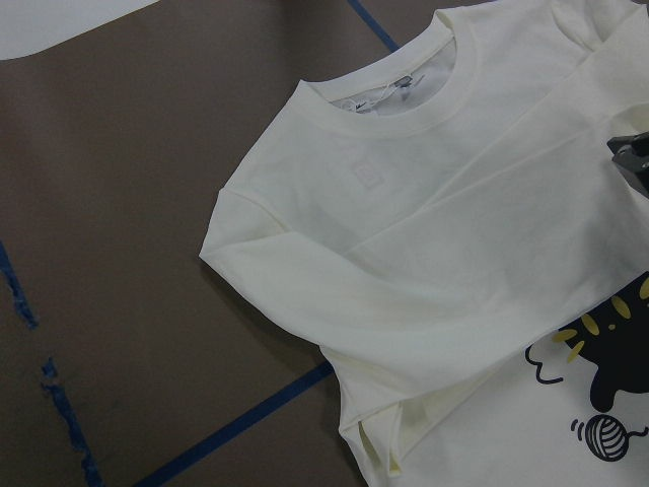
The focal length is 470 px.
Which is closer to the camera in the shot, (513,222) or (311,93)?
(513,222)

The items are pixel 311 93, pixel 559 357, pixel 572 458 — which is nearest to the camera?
pixel 572 458

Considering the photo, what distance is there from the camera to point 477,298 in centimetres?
36.8

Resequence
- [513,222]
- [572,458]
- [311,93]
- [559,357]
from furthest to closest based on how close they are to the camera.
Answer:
[311,93] > [513,222] > [559,357] > [572,458]

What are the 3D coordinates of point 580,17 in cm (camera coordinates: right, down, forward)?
(26.5, -23.7, 48.7)

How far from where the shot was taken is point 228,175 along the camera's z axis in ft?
1.346

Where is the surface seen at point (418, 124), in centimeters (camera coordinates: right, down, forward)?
(8.5, -11.2, 43.2)

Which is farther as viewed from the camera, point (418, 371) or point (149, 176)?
point (149, 176)

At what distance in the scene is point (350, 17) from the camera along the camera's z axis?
0.480 metres

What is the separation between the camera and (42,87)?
43.9 cm

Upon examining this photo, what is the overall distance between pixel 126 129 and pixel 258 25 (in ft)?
0.553

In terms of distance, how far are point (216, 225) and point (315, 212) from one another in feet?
0.271

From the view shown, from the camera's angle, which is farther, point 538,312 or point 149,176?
point 149,176

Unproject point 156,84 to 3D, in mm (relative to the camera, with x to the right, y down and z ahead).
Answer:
(-158, -152, 443)

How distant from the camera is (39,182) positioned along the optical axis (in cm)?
40.3

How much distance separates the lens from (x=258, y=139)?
16.67 inches

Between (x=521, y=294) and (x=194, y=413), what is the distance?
0.860ft

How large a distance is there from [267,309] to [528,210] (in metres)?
0.234

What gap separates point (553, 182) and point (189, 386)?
344mm

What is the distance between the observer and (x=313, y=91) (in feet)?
1.438

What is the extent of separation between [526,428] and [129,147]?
393 mm

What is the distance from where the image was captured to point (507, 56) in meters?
0.465

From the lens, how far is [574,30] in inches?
18.91
